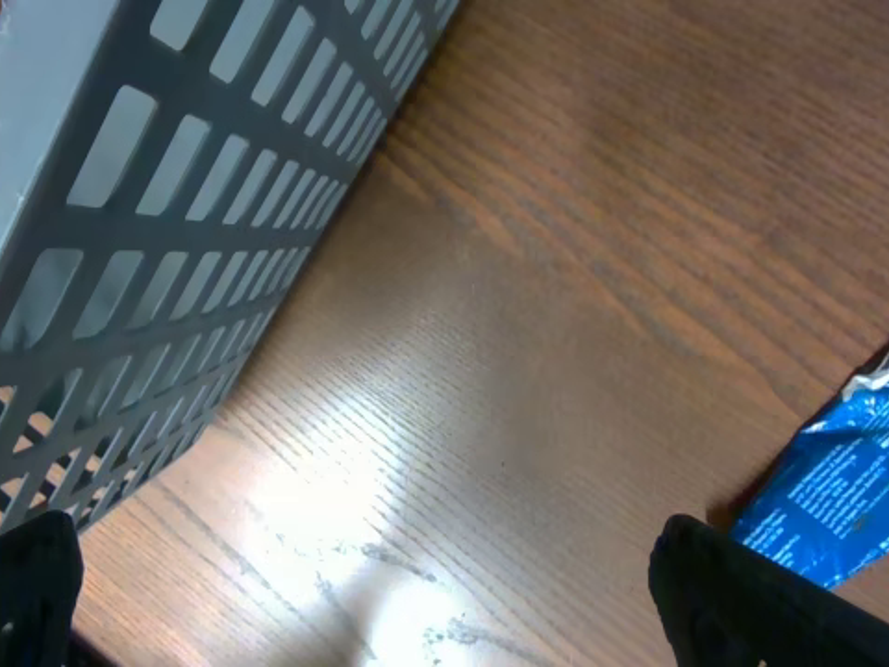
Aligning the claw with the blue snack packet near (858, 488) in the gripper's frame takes 23 centimetres to the right and 11 centimetres down.
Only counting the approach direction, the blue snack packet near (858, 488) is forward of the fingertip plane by 14 centimetres.
